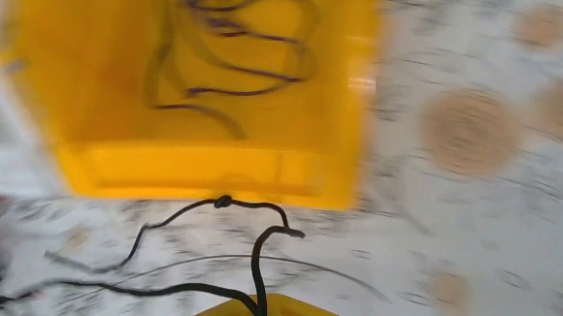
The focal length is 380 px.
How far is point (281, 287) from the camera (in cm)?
16.7
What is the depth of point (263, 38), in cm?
19.0
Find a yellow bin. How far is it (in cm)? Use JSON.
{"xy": [205, 173], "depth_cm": 14.6}
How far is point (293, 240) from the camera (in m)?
0.170
